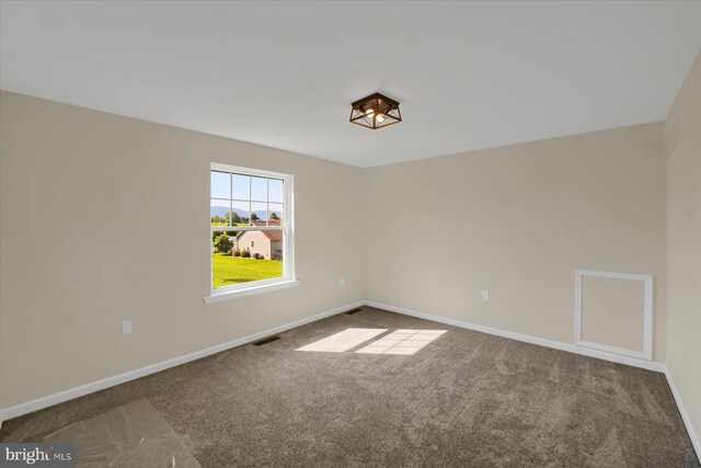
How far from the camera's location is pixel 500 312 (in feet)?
13.1

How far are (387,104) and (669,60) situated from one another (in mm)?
1729

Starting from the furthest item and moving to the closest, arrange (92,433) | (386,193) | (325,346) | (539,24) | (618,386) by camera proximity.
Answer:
(386,193) → (325,346) → (618,386) → (92,433) → (539,24)

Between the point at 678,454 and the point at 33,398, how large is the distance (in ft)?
14.6

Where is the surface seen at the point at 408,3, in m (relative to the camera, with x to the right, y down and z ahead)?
(0.26, -1.03, 1.41)

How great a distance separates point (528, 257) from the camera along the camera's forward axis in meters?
3.76

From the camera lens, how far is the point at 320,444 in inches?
80.9

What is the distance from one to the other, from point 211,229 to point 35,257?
1431 mm

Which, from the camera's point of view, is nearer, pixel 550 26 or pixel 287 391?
pixel 550 26

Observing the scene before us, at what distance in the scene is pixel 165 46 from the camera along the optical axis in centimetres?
174

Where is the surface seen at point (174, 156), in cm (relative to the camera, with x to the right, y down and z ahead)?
(-178, -79, 319)

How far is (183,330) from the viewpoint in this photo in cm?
325

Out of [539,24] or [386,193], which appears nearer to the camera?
[539,24]

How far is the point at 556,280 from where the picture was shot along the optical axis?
3566 millimetres

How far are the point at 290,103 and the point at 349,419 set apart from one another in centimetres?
247

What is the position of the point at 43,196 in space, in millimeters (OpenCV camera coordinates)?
(-2388, -289, 2453)

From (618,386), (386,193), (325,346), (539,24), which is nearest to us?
(539,24)

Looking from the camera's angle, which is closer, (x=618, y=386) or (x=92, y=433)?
(x=92, y=433)

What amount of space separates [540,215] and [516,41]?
2.50 meters

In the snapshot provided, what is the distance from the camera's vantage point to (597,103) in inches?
101

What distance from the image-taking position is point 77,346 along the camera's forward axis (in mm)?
2609

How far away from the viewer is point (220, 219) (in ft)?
12.1

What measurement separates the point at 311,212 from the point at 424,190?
1.70 m
